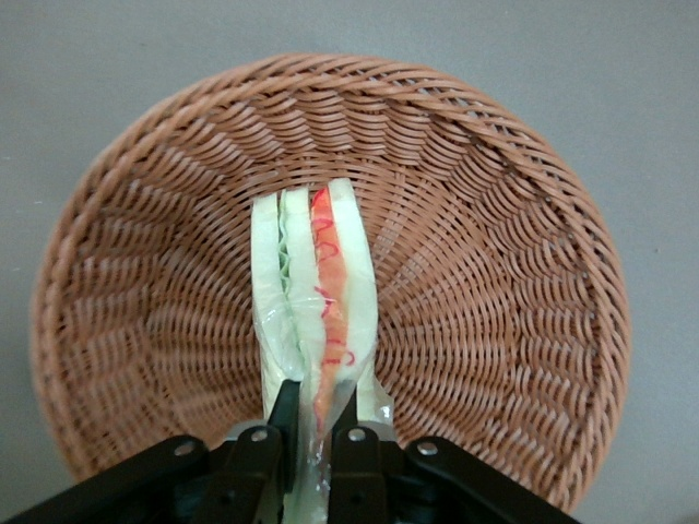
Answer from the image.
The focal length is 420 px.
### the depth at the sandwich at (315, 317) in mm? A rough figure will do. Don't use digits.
one hundred sixty-three millimetres

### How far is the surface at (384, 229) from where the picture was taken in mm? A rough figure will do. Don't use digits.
two hundred thirty-nine millimetres

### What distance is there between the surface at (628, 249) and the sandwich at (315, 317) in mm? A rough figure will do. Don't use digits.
two hundred eight millimetres

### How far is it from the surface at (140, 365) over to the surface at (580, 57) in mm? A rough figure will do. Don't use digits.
three hundred twelve millimetres

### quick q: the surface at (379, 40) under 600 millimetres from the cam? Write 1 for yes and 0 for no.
1

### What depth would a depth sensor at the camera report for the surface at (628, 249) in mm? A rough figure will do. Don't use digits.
two hundred fifty-seven millimetres

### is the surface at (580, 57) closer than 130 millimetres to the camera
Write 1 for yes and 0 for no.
0

